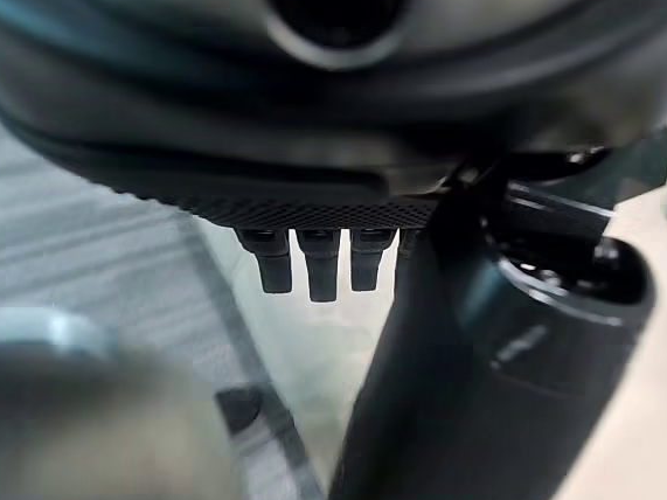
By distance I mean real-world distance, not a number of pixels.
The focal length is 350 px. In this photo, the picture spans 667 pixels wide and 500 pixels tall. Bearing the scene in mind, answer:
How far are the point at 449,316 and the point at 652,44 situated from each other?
51 mm

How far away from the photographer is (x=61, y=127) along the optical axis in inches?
2.30

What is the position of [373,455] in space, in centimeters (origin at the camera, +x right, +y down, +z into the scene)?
(1.0, 5.1, 8.5)

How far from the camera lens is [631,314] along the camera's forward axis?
0.187ft

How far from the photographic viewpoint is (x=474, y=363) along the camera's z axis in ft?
0.213

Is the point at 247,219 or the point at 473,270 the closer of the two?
the point at 473,270

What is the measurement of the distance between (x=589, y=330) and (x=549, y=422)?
2.1cm

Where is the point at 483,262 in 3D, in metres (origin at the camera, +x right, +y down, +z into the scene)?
(0.028, 0.002, 0.064)

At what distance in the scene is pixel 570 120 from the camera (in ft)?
0.179

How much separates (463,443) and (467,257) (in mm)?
38

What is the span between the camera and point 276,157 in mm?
63

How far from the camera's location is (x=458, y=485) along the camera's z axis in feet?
0.240

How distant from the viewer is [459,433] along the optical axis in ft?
0.226

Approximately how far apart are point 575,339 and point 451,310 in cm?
2.2

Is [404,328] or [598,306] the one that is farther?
[404,328]

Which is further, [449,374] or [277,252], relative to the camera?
[277,252]

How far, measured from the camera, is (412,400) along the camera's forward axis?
2.93 inches

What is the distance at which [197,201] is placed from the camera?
3.08 inches

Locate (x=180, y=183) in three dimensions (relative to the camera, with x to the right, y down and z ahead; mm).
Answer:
(-29, -12, 70)

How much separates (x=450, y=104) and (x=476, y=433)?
6.2 cm

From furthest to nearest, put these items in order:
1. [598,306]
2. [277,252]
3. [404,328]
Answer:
[277,252], [404,328], [598,306]

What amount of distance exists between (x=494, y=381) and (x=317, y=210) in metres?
0.053

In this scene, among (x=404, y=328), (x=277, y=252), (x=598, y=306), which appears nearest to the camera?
(x=598, y=306)
